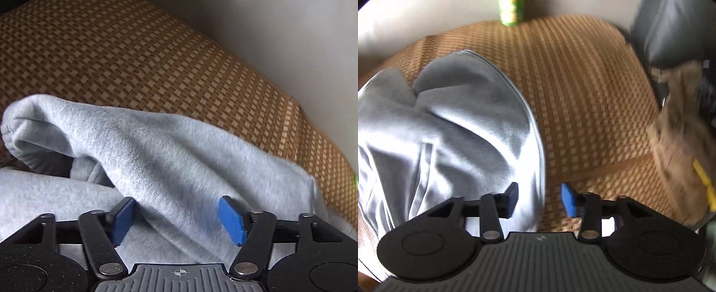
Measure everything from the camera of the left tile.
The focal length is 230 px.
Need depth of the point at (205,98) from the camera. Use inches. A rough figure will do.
12 inches
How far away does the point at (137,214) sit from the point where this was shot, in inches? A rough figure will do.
5 inches
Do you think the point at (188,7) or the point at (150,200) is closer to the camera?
The point at (150,200)
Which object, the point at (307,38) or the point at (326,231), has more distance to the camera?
The point at (307,38)
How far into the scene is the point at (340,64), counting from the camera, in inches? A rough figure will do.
12 inches
